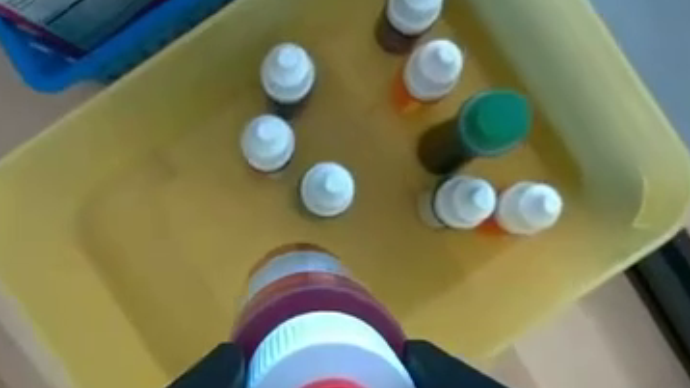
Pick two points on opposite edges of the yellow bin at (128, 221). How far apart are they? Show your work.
True size ≈ 18.5 cm
Edges: (67, 371), (598, 22)
Size in pixels = √((598 − 67)² + (371 − 22)²) = 635 px
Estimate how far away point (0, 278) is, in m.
0.18
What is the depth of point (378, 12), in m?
0.24
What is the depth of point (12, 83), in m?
0.24
